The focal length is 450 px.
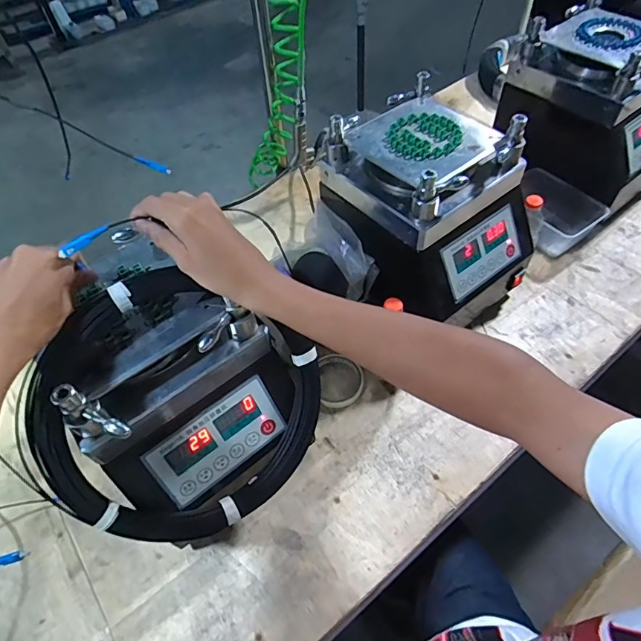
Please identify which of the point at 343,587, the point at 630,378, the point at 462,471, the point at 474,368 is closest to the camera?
the point at 474,368

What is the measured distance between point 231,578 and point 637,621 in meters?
0.452

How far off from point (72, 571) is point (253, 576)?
0.234 meters

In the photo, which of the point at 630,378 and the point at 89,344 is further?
the point at 630,378

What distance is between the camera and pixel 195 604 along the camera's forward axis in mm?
544

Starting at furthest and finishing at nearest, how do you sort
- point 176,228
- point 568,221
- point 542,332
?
1. point 568,221
2. point 542,332
3. point 176,228

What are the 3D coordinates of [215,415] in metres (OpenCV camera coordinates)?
(-0.119, 0.107, 0.506)

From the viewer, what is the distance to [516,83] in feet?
2.733

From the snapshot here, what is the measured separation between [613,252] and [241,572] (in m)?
0.833

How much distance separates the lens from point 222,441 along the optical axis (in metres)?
0.515

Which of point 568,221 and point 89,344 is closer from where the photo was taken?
point 89,344

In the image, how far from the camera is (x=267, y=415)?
538 millimetres

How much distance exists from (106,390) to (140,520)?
6.04 inches

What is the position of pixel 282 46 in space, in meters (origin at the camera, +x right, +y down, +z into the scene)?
(-0.070, -0.510, 0.832)

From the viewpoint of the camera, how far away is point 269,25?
81.2cm

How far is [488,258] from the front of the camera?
67.3 cm

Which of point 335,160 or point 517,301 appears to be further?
point 517,301

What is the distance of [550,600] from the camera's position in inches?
42.05

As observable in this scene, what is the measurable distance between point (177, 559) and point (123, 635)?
0.094 metres

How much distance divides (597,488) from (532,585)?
1.025m

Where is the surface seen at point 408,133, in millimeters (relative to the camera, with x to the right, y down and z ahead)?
(124, -263, 629)

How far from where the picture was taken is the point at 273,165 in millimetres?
1007

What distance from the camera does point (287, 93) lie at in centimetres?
90.1
